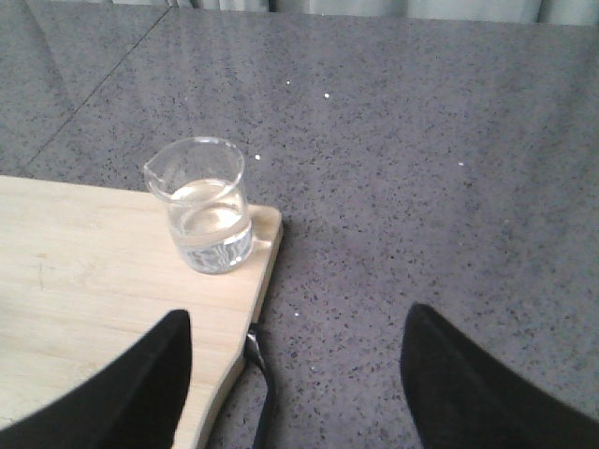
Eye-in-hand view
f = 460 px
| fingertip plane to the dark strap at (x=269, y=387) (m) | 0.076 |
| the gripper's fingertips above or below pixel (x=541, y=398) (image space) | above |
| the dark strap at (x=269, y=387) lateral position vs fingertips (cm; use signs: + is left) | +1.6 |
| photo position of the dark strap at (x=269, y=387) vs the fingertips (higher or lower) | lower |
